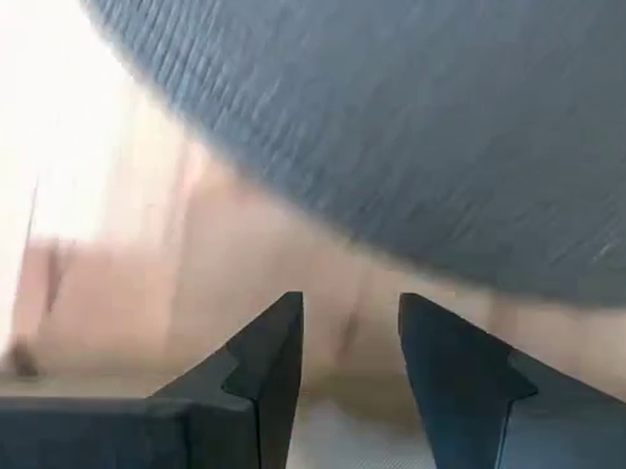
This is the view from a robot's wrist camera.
Do you think the surface at (530, 364) or the surface at (365, 326) is closer to the camera? surface at (530, 364)
Let me know the depth of the surface at (230, 224). (in cm) Number only. 12.0
Tell me the distance between the camera and the surface at (76, 227). (in cm) Number only. 12.0
What's the as-the-crow-flies distance from the surface at (104, 341) to the surface at (76, 227)? (in cm) Number only. 3.4
What is the depth value of the surface at (104, 341)? (in cm) Number only. 11.8
Is the gap between the camera and the surface at (377, 31) smaller than 8 cm? No.
Tell me the distance between the surface at (530, 364) and the surface at (365, 326). (in cm) Number only. 5.6
What's the z-distance of the surface at (557, 81) from the camera? (in cm) Number only. 12.3
